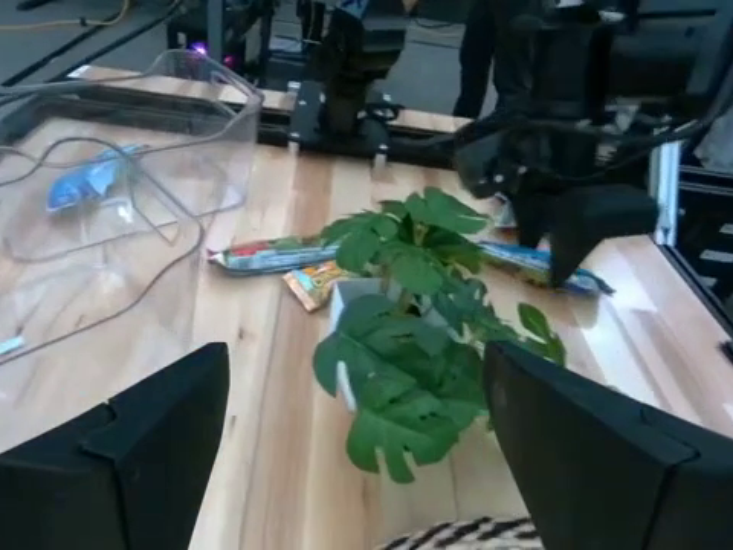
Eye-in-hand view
How much does the wrist need to advance for the fingertips to be even with the potted sprig at pixel [397, 356]? Give it in cm. No need to be exact.
12 centimeters
Should the hand be moved left or right to match up with the potted sprig at pixel [397, 356]?
right
